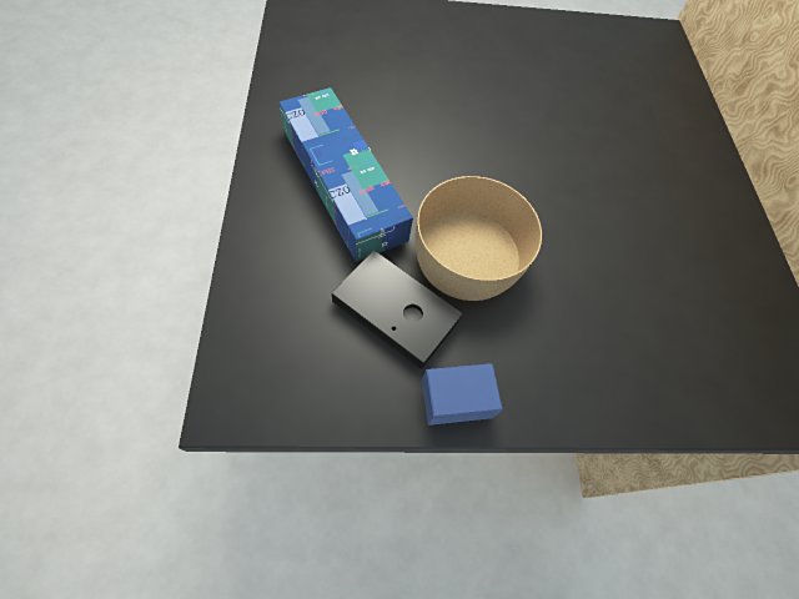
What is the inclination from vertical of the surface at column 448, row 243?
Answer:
90 degrees
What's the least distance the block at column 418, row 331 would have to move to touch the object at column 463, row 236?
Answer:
0.5 in
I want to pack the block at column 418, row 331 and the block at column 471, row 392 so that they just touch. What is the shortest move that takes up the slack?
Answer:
0.5 in
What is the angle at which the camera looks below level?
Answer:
63 degrees
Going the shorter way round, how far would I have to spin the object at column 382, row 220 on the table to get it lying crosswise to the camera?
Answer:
62 degrees
